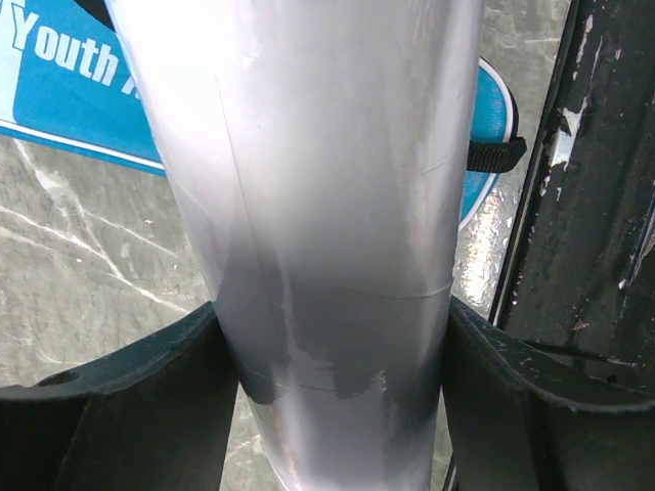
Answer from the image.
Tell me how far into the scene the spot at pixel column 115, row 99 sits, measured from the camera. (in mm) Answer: Looks like 233 millimetres.
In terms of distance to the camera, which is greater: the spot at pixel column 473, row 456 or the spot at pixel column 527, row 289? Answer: My answer is the spot at pixel column 527, row 289.
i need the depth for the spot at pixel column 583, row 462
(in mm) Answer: Maybe 52 millimetres.
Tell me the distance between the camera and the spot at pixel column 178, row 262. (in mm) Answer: Roughly 265 millimetres from the viewpoint.
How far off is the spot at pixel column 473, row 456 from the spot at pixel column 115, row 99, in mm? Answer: The distance is about 231 millimetres.
